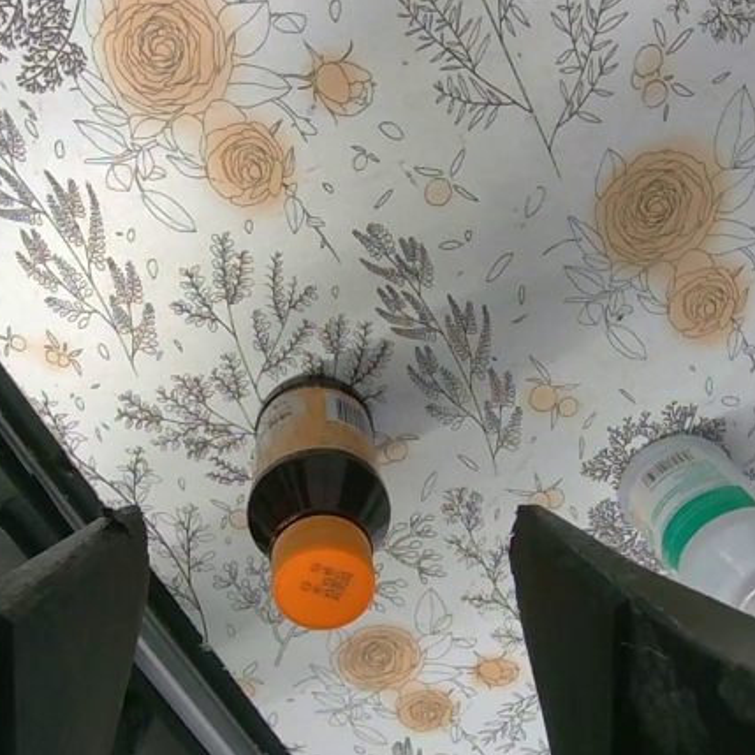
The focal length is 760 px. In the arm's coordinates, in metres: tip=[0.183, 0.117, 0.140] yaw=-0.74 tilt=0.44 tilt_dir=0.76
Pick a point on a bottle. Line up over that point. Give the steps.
Bottle: at (317, 497)
Where the gripper would land: (320, 313)
Error right in the picture ≈ -0.003 m
Error up in the picture ≈ -0.032 m
Picture right, in the arm's axes = (cos(yaw), sin(yaw)) = (cos(-0.74), sin(-0.74)) = (0.738, -0.674)
Picture up, in the arm's axes = (-sin(yaw), cos(yaw)) = (0.674, 0.738)
Move = error right · picture right + error up · picture up = -0.003 · (0.738, -0.674) + (-0.032) · (0.674, 0.738) = (-0.024, -0.022) m
Goal = tip + move = (0.183, 0.117) + (-0.024, -0.022) = (0.159, 0.095) m
Distance to move = √((-0.024)² + (-0.022)²) = 0.033 m
Lined up before moving (within 0.02 m)? 0.033 ≥ 0.02, so no
